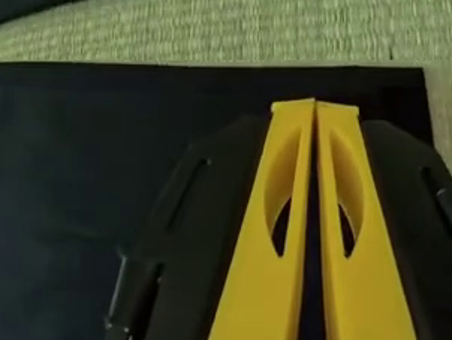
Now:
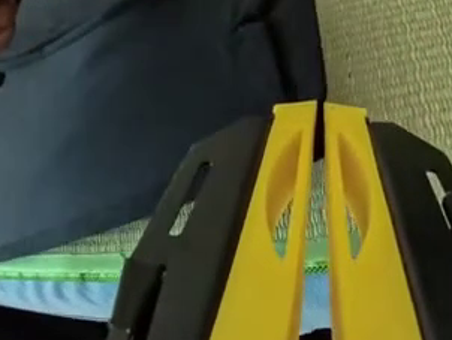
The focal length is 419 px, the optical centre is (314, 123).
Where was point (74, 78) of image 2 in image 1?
[19, 119]
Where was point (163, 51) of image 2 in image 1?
[164, 109]
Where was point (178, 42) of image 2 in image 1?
[189, 98]
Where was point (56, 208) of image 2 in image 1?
[25, 324]
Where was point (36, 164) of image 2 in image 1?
out of view
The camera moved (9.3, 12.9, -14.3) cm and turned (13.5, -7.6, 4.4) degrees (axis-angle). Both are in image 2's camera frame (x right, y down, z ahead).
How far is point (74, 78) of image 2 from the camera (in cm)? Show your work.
In image 1: (19, 119)
Lens distortion: too large to triangulate
Depth by eye ≈ 43.0 cm
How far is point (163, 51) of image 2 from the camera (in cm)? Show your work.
In image 1: (164, 109)
Lens distortion: too large to triangulate
Depth by eye ≈ 40.1 cm
